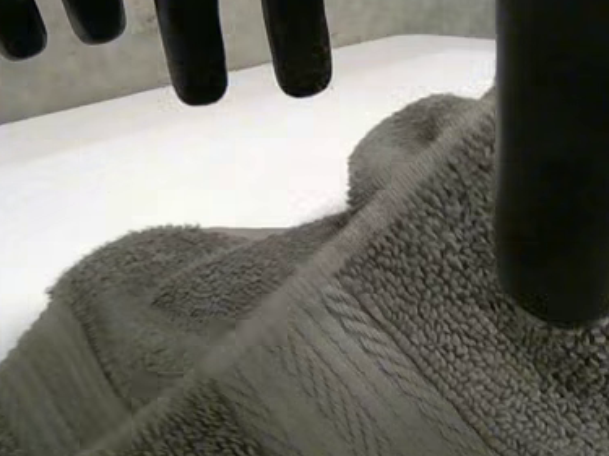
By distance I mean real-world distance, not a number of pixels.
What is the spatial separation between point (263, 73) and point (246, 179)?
38.2cm

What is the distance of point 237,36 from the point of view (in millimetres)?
795

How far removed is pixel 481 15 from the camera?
112.5cm

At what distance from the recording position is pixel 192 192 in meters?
0.402

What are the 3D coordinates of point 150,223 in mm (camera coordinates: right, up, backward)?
(-88, 3, -360)

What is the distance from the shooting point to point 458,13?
42.55 inches

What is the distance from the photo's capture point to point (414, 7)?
1.004m

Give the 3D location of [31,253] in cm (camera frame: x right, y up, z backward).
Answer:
(-14.5, -1.4, -33.4)

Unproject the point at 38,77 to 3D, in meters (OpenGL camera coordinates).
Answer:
(-0.274, 0.155, -0.644)

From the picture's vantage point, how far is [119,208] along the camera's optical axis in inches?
15.13

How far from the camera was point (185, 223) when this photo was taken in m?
0.361

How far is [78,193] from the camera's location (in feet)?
1.359

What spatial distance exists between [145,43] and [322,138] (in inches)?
12.88

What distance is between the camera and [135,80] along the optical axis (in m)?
0.719
